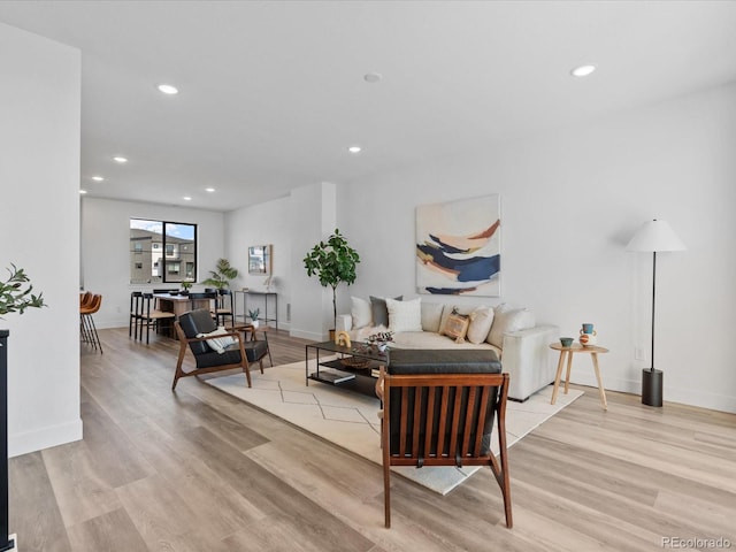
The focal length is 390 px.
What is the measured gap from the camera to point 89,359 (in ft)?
17.9

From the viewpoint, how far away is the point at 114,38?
8.80 ft

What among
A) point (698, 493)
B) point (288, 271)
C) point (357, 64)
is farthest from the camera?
point (288, 271)

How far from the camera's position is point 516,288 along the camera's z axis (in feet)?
15.6

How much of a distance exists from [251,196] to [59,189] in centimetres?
555

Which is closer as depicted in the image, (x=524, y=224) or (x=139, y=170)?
(x=524, y=224)

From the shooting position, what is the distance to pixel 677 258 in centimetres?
366

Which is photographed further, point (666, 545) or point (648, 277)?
point (648, 277)

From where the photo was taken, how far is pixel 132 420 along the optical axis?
3230mm

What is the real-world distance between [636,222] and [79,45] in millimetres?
4996

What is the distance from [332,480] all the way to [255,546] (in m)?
0.64

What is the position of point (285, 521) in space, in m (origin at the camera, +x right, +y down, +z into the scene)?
(-0.41, 1.22, 1.93)

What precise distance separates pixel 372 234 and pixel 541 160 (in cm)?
282

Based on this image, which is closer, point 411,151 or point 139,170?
point 411,151

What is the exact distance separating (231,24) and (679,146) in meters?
3.99

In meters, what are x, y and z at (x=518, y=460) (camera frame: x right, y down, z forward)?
(0.99, 1.21, 2.55)

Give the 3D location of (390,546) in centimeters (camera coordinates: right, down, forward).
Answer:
(10, 122, 175)

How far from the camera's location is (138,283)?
29.3ft

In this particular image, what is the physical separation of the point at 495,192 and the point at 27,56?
15.0ft

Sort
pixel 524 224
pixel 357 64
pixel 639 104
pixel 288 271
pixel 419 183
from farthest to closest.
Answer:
pixel 288 271, pixel 419 183, pixel 524 224, pixel 639 104, pixel 357 64

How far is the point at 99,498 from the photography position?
212 cm

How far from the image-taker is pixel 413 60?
2.96 meters

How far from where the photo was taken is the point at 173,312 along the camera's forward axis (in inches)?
298
